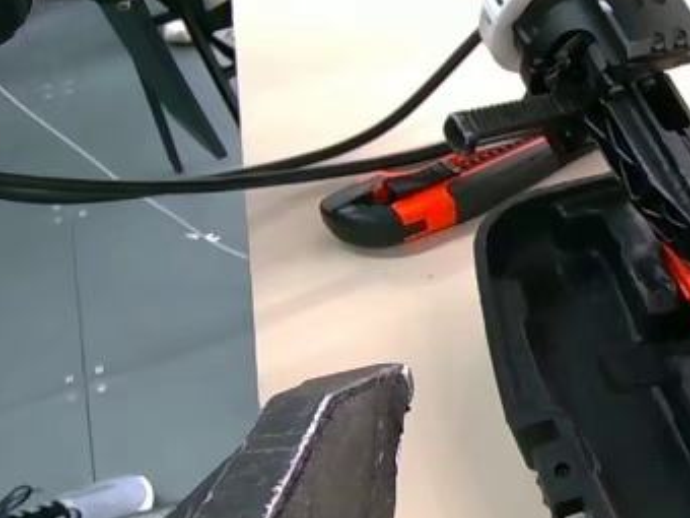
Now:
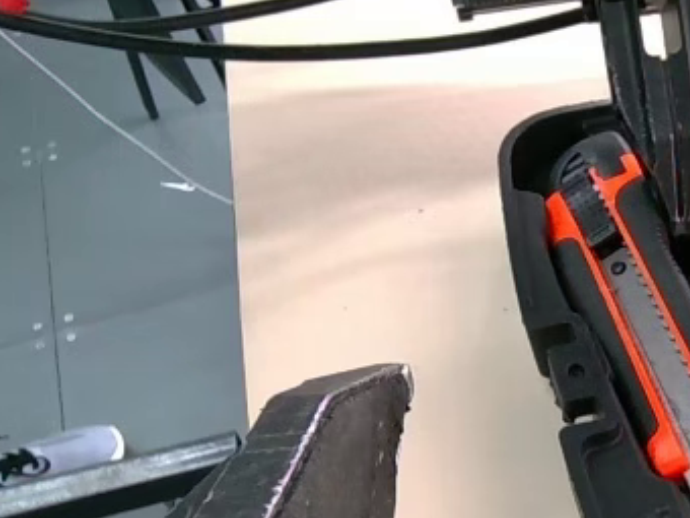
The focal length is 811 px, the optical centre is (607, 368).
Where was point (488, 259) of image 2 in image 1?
[478, 338]
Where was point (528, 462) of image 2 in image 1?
out of view
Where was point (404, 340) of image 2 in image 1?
hidden
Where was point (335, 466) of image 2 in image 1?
on the gripper
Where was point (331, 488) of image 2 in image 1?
on the gripper
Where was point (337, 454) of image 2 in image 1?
on the gripper
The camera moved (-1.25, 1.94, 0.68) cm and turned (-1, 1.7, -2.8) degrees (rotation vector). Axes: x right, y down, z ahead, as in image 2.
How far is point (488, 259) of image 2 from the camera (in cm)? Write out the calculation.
Same point in image 1: (478, 338)
Lens distortion: small
With the camera's turn undone = (478, 338) rotated by (1, -1.7, 2.8) degrees = (455, 317)
Disparity in y = 317 - 259 = 58 px
Pixels from centre = 317 - 368 = -51 px
Depth = (focal length * move down - pixels from centre * move ahead) / disparity = (811 * 1.94 - (-51) * 0.68) / 58 = (1573.34 - (-34.68)) / 58 = 1608.02 / 58 = 27.7 cm
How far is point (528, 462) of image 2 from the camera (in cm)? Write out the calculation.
Same point in image 1: out of view, so can't triangulate
Depth by eye ~ 22.8 cm
